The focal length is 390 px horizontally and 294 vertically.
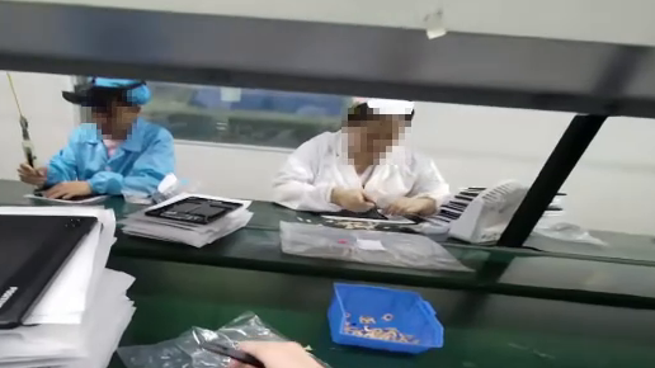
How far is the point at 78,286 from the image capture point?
9.32 inches

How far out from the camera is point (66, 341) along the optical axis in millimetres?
196

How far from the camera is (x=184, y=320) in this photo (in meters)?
0.478

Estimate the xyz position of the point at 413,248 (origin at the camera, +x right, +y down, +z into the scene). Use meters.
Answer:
(0.206, 0.212, 1.035)

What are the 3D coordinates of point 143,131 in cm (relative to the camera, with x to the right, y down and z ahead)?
(-64.9, -25.6, 144.0)

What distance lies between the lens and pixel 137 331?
0.435 m

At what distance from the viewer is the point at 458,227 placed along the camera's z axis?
3.982ft

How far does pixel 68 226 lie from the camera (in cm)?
34.3

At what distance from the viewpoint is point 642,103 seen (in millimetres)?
1132

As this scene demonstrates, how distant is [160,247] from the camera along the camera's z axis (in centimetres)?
82.4

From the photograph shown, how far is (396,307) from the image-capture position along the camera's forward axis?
58.6 cm
